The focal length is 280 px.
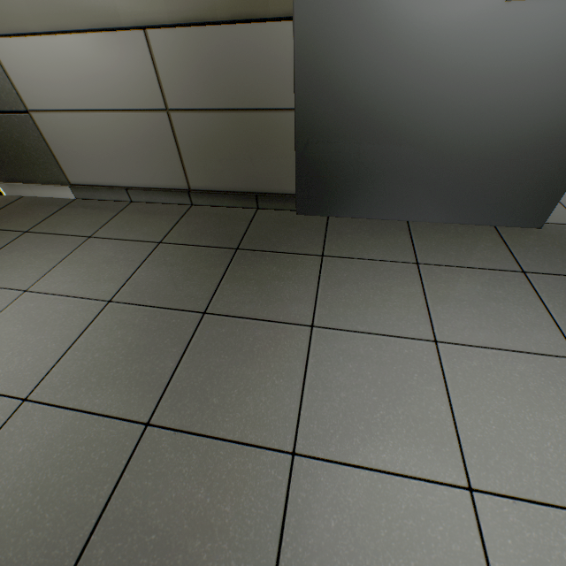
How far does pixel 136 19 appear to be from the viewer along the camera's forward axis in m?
1.38

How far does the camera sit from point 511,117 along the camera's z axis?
1.34 m

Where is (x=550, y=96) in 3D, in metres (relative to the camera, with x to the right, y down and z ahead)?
(1.20, -0.83, 1.27)

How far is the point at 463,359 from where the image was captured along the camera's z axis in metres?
1.08

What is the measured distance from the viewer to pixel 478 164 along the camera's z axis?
4.92 feet

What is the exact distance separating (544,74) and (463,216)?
0.69 meters

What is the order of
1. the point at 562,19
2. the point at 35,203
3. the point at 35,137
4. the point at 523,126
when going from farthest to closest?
1. the point at 35,203
2. the point at 35,137
3. the point at 523,126
4. the point at 562,19

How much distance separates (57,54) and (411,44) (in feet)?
6.20

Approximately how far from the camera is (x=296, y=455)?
872mm

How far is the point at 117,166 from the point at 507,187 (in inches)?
97.3

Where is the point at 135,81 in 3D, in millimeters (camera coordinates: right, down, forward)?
(-840, -1148, 1615)

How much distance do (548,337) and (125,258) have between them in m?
2.08

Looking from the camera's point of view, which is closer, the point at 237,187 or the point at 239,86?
the point at 239,86

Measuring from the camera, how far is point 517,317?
1.22m

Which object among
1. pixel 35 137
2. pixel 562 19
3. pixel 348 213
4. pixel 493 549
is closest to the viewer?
pixel 493 549

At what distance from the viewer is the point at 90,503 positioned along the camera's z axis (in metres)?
0.81

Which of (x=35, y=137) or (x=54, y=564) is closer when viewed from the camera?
(x=54, y=564)

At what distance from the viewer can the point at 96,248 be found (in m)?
1.74

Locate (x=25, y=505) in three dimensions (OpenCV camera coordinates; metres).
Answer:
(-0.74, 0.64, 0.81)

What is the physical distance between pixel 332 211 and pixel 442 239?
67 centimetres

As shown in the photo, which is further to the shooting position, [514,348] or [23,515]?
[514,348]

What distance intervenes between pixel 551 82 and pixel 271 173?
1.39 meters

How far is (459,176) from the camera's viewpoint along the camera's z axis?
5.12ft
